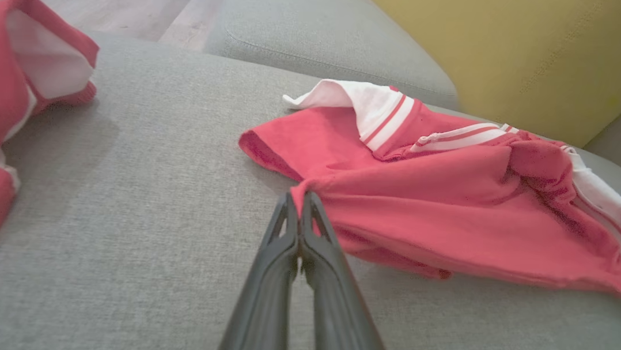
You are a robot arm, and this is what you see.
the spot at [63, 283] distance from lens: 11.7 cm
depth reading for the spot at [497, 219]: 19.9 cm
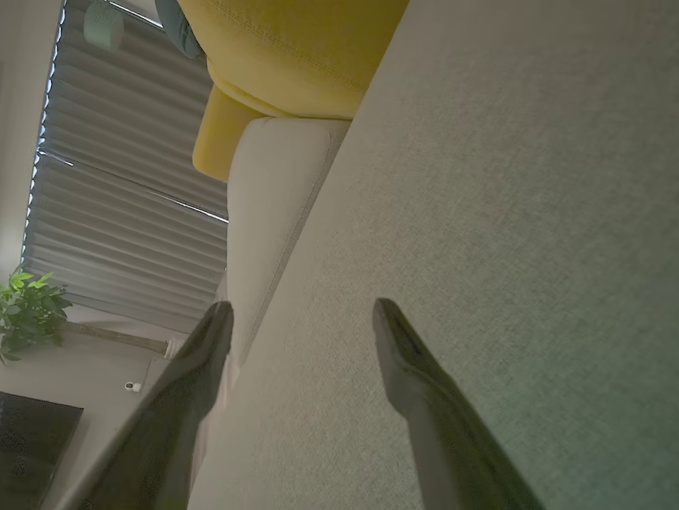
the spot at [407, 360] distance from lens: 8.1 cm
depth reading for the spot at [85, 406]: 257.3 cm
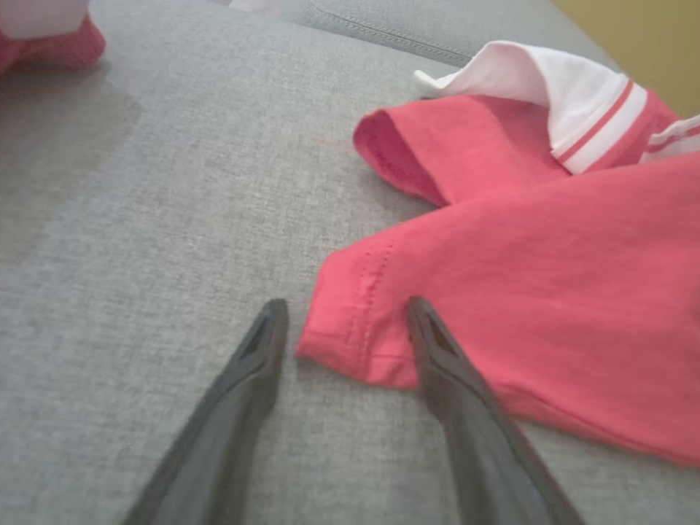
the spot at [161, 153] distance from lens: 12.6 cm
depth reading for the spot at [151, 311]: 9.0 cm
